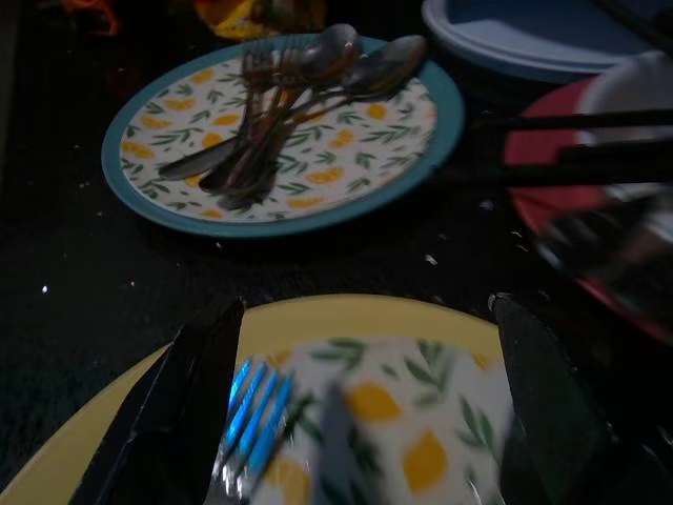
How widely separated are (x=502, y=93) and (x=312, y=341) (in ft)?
0.70

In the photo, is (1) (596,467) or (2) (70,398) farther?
(2) (70,398)

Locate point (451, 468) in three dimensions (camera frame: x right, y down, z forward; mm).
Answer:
(34, 66, 125)

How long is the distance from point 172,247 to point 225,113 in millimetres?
110

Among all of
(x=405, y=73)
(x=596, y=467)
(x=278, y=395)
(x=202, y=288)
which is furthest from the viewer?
(x=405, y=73)

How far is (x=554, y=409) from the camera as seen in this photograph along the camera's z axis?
78 mm

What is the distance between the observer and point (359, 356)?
0.15 metres

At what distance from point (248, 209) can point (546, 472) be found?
0.17 metres

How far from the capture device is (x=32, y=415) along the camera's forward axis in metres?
0.16

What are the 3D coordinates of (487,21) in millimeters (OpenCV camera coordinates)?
(117, -173, 327)

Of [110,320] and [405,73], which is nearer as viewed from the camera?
[110,320]

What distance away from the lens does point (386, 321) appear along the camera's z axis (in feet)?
0.52

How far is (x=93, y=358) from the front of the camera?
0.18 meters

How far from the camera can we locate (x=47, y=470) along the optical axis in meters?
0.13

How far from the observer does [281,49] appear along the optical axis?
0.989ft

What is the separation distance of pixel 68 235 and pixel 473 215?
21.5 cm

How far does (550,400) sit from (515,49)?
0.894 feet

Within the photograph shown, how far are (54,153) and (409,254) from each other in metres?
0.25

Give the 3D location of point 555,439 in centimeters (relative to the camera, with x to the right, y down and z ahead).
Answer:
(4.0, 3.5, 7.8)

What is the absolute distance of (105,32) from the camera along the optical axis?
0.42 m

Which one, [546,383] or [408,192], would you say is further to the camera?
[408,192]

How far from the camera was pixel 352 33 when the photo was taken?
28.4cm

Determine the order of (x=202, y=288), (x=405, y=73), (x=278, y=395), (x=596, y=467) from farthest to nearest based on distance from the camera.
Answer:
(x=405, y=73) → (x=202, y=288) → (x=278, y=395) → (x=596, y=467)
